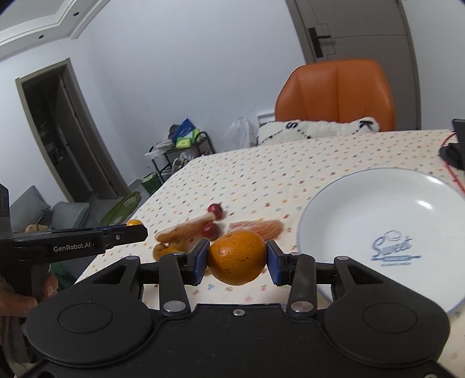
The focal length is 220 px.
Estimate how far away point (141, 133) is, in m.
2.227
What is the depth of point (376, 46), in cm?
103.6
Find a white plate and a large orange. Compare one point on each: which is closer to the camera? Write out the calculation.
White plate: at (399, 222), depth ≈ 19.8 cm
Large orange: at (238, 255), depth ≈ 12.0 cm
Depths: 12.0 < 19.8
Answer: large orange
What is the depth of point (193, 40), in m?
1.454
